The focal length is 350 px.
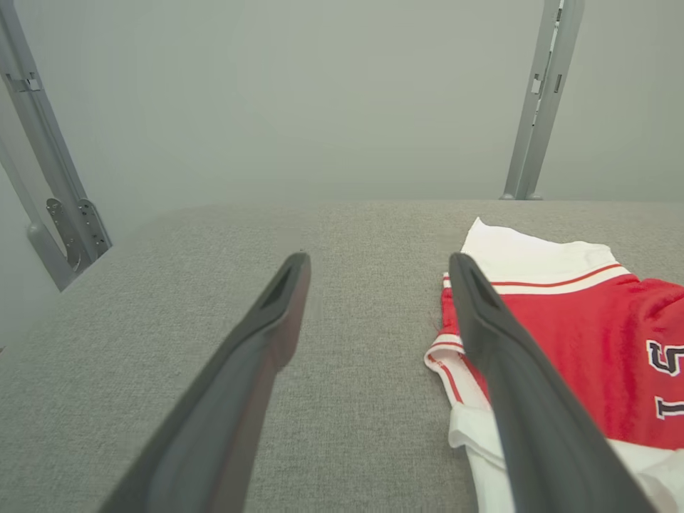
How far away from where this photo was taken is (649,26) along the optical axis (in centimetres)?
58.2

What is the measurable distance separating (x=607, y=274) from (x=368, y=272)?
208 millimetres

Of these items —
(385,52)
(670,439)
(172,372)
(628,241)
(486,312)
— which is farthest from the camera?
(385,52)

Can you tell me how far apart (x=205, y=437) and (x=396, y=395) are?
0.183 metres

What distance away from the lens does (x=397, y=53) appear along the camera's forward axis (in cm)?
64.3

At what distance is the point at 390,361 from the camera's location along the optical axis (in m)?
0.244

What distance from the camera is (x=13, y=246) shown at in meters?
0.671

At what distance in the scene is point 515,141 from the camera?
72.6 centimetres

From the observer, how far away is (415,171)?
772mm

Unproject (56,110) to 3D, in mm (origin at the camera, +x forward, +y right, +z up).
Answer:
(726, -592, 303)

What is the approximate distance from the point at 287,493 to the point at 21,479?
0.506 ft

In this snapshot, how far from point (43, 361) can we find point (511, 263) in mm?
397

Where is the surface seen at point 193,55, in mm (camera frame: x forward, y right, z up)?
(662, -284, 386)

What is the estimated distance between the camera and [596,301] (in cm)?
26.1

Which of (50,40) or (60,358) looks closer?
(60,358)

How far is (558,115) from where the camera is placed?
0.688m

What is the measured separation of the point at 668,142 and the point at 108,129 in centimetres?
123.2

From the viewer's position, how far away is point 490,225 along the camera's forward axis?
397 mm

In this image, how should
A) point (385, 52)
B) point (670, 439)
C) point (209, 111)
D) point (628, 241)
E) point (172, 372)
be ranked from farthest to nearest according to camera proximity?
point (209, 111)
point (385, 52)
point (628, 241)
point (172, 372)
point (670, 439)

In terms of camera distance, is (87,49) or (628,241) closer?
(628,241)

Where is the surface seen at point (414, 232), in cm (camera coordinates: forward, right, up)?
(38.7, 8.2, 2.7)
